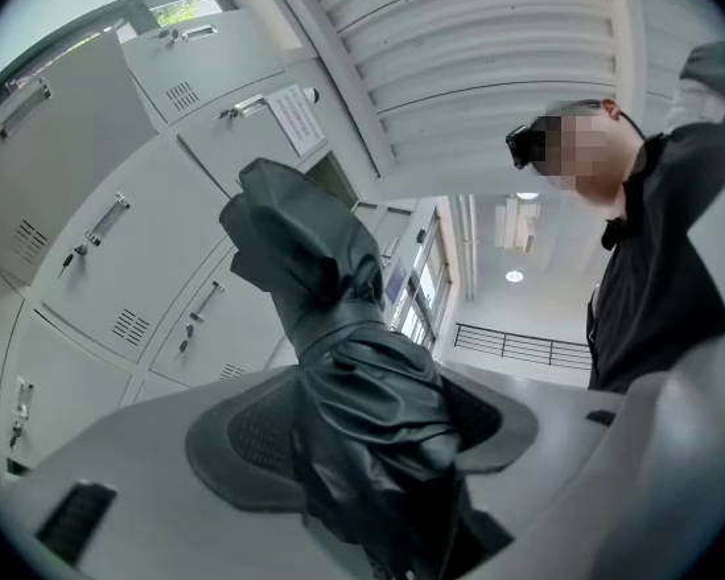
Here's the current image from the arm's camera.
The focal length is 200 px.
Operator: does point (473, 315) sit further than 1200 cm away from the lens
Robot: No.
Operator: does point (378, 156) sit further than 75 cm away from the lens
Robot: Yes.
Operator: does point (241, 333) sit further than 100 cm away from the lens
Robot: No.
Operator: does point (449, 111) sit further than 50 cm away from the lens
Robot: Yes.
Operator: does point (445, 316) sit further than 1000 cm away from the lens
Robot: No.
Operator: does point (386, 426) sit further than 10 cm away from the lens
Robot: No.
